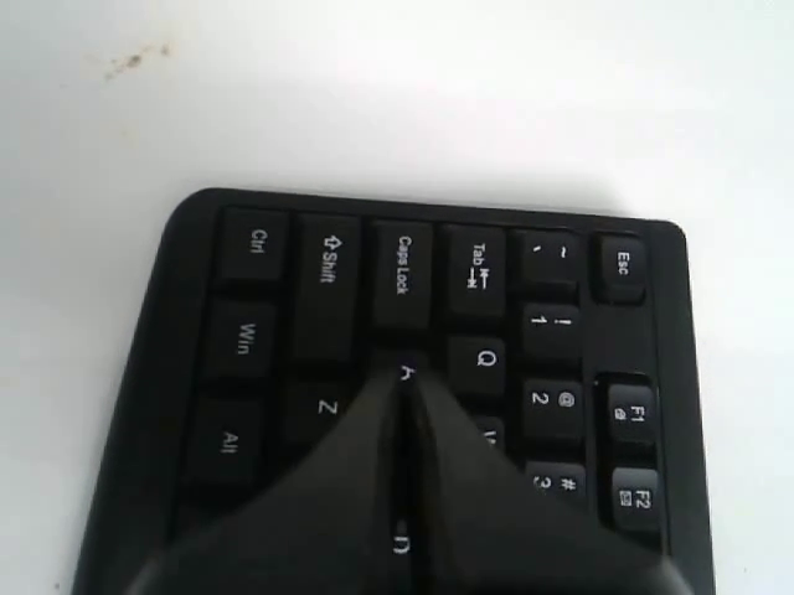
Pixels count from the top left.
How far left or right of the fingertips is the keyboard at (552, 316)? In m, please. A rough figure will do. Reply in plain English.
The side-to-side move that centers the gripper on the keyboard at (552, 316) is 0.04 m right.

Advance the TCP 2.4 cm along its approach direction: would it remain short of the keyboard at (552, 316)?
yes

